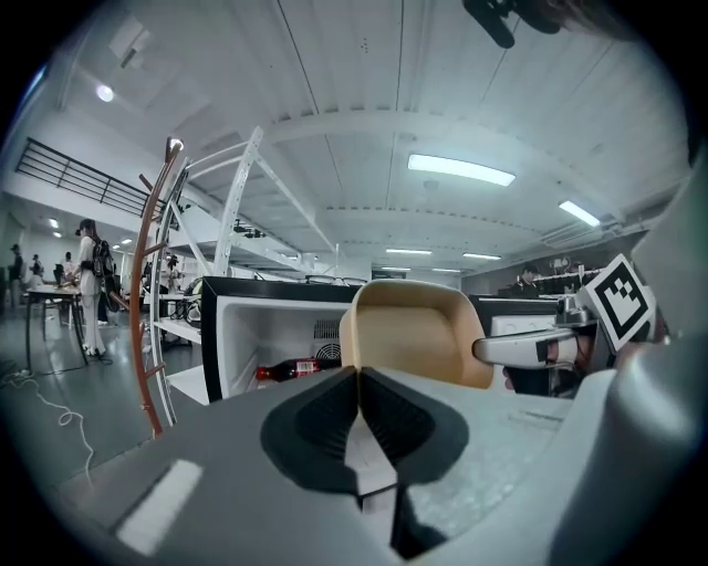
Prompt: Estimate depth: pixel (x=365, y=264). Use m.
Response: 4.83 metres

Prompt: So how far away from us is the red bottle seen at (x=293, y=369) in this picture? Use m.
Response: 0.31 metres

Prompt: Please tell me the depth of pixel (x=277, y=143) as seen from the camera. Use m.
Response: 1.36 metres

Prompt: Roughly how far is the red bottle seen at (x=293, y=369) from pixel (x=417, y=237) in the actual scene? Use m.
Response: 4.26 metres

